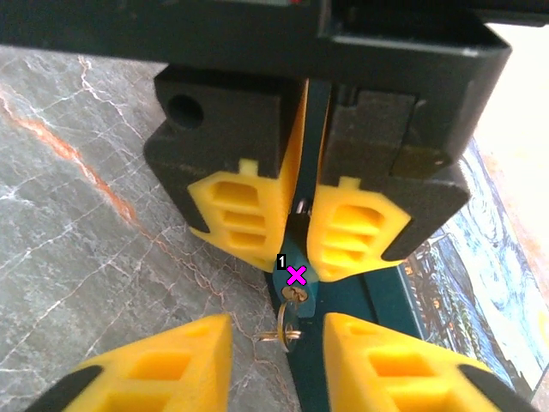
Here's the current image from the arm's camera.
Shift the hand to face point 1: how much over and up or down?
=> right 5 millimetres, up 12 millimetres
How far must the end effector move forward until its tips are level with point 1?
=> 9 millimetres
